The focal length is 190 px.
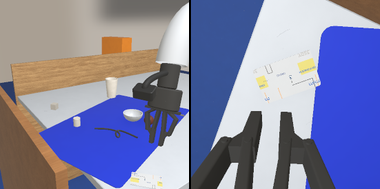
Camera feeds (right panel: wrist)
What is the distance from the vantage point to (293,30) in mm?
253

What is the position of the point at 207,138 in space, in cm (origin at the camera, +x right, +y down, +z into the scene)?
(-48.6, 27.7, 121.3)

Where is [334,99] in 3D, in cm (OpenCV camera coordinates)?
(7.3, 0.6, 28.2)

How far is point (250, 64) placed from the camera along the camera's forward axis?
0.876ft

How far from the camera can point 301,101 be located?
0.284 metres

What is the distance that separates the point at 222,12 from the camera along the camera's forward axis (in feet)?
3.226

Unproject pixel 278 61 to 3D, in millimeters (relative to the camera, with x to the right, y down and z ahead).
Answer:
(-9, -47, 263)

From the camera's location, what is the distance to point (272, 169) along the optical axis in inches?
12.66

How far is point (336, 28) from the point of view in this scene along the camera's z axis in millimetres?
251

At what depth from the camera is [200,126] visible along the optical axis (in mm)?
1186

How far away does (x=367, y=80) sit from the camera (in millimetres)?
273

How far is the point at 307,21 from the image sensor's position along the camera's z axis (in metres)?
0.249
